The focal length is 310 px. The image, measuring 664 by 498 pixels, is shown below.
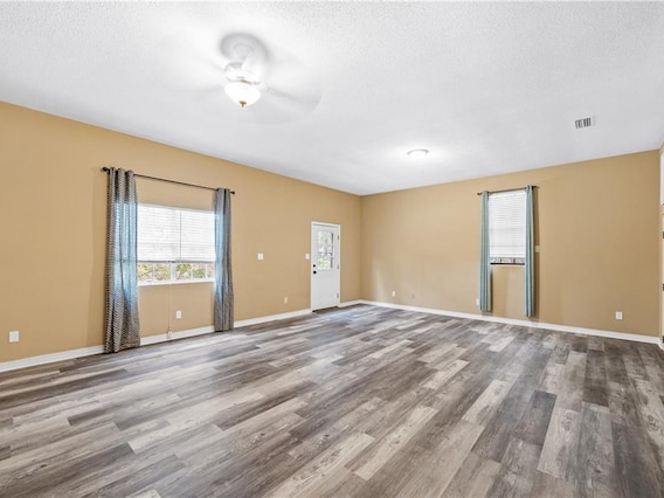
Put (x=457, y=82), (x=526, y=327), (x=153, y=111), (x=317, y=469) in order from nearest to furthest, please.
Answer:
1. (x=317, y=469)
2. (x=457, y=82)
3. (x=153, y=111)
4. (x=526, y=327)

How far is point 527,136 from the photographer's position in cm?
438

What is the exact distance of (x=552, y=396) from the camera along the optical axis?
299cm

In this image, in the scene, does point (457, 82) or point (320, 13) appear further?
point (457, 82)

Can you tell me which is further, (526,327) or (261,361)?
(526,327)

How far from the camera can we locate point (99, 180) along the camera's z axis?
13.9 ft

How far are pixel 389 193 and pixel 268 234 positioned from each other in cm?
356

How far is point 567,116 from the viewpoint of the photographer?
377 cm

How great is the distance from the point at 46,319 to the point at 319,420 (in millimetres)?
3670

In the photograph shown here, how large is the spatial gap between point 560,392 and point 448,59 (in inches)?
131

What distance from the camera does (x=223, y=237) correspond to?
18.1ft

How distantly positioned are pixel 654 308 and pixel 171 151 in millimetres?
7927

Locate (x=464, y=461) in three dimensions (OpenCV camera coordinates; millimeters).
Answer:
(862, 1379, 2037)

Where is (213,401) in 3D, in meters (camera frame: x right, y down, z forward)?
(-1.08, 1.39, 2.84)

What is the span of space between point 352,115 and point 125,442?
12.5 ft

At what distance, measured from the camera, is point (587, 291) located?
5.41m

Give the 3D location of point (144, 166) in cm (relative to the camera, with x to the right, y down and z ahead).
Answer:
(-281, -123, 466)

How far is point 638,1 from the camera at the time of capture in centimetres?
209

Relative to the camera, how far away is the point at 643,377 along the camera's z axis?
3.48 metres

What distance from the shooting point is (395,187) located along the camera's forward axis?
7733 mm

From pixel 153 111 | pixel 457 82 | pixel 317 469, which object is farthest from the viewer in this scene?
pixel 153 111

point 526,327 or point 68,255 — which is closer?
point 68,255

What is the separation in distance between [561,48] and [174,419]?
4.34 metres
